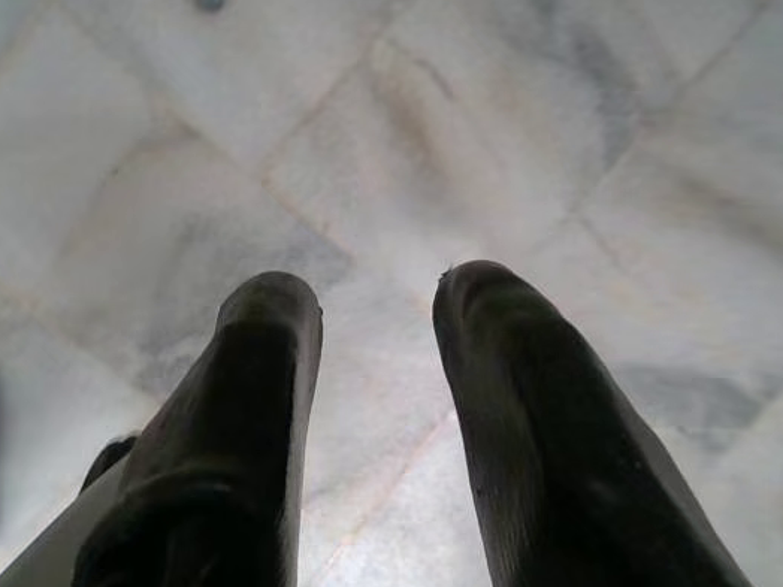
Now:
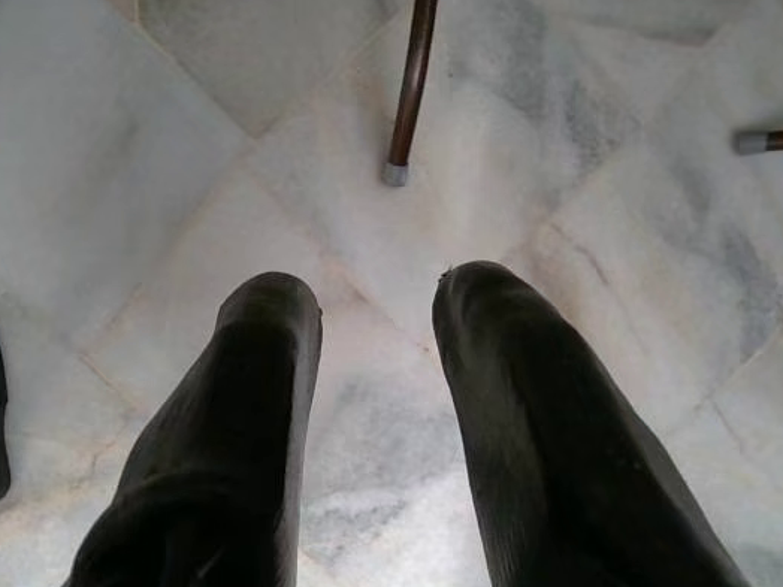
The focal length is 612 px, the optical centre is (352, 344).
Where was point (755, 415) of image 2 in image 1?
[626, 226]
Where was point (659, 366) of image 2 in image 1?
[517, 181]
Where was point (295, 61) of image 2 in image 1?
out of view
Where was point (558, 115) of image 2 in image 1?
out of view
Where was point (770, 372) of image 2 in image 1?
[638, 179]
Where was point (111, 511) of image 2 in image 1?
on the gripper
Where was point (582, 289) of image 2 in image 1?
[424, 104]
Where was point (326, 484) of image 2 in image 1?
[173, 327]
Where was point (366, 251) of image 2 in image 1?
[189, 81]
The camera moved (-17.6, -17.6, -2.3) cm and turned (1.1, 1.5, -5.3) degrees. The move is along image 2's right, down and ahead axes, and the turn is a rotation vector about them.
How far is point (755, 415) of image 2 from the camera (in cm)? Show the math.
Same point in image 1: (626, 226)
Lens distortion: small
Corrected for the turn = (626, 226) rotated by (-1.1, -1.5, 5.3) degrees = (615, 264)
Disparity in y = 264 - 415 = -151 px
Pixels from centre = 264 - 344 = -80 px
Depth = (focal length × move down - pixels from centre × move ahead) / disparity = (612 × (-17.6) - (-80) × (-2.3)) / (-151) = (-10771.2 - 184) / (-151) = -10955.2 / (-151) = 72.6 cm
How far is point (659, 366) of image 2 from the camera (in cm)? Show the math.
Same point in image 1: (517, 181)
Lens distortion: small
Corrected for the turn = (517, 181) rotated by (-1.1, -1.5, 5.3) degrees = (513, 210)
Disparity in y = 210 - 366 = -156 px
Pixels from centre = 210 - 344 = -134 px
Depth = (focal length × move down - pixels from centre × move ahead) / disparity = (612 × (-17.6) - (-134) × (-2.3)) / (-156) = (-10771.2 - 308.2) / (-156) = -11079.4 / (-156) = 71.0 cm
